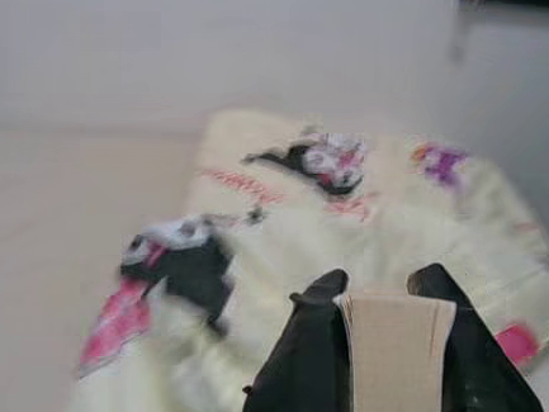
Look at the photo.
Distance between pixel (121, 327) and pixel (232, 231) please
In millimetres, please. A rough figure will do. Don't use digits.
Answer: one hundred thirty-three millimetres
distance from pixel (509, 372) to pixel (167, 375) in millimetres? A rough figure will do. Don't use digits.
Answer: three hundred sixty-eight millimetres
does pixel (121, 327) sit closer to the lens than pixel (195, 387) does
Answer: no
